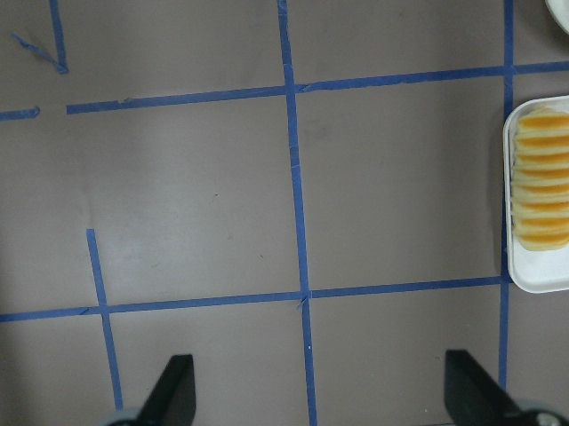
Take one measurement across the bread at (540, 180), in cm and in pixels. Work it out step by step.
Physical size ≈ 15.0 cm
Edges: (540, 108), (540, 249)
Apparent size = 249 − 108 = 141 px
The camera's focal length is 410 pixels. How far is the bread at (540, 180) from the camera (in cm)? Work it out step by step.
Depth = focal length × physical size ÷ apparent size = 410 × 15.0 ÷ 141 = 43.6 cm
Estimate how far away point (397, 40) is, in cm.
44.2
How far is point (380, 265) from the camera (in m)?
0.49
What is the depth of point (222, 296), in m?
0.50
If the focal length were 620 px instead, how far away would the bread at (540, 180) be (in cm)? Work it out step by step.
Depth = focal length × physical size ÷ apparent size = 620 × 15.0 ÷ 141 = 66.0 cm
